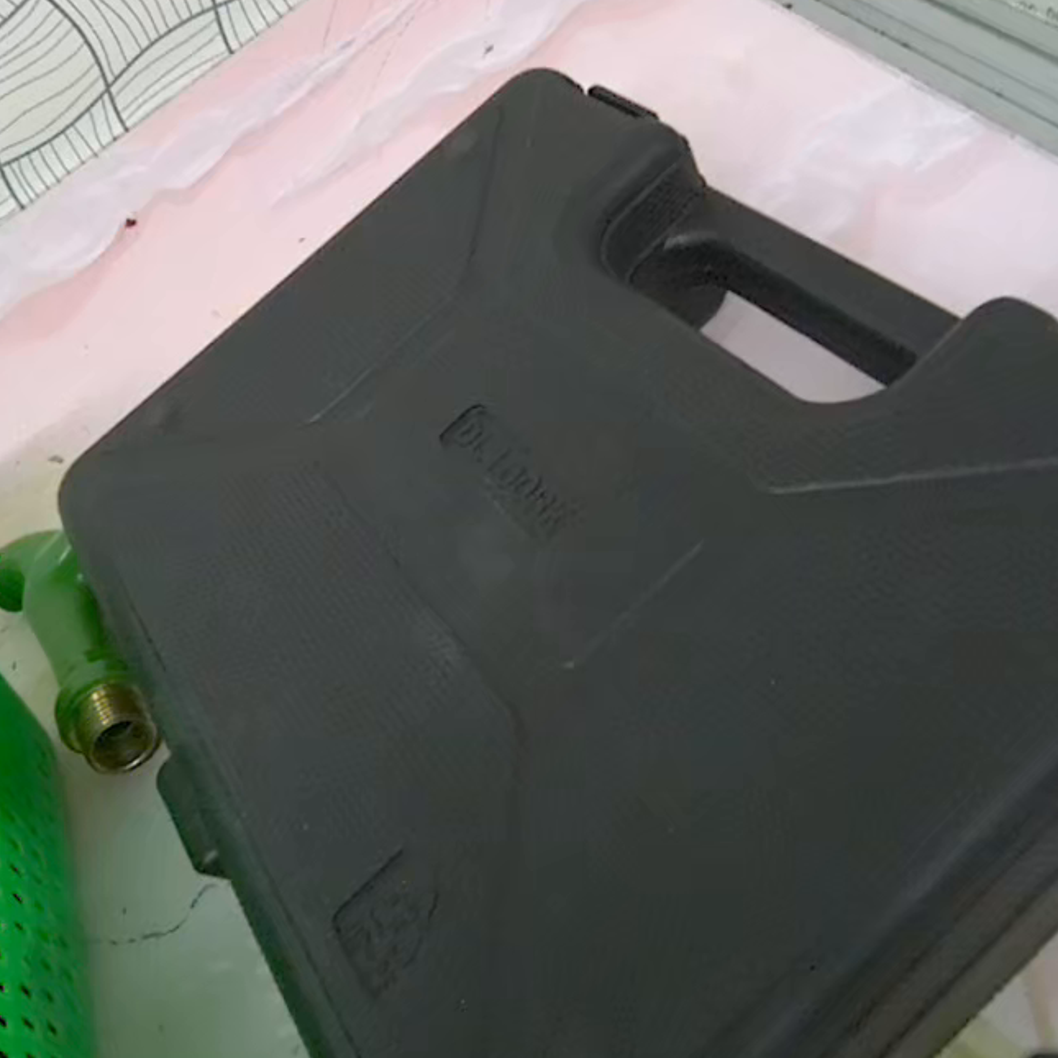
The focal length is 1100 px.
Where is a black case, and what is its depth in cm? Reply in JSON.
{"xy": [694, 637], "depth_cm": 19.7}
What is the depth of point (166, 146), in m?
0.530
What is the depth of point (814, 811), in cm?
17.3
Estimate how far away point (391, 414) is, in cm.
26.2
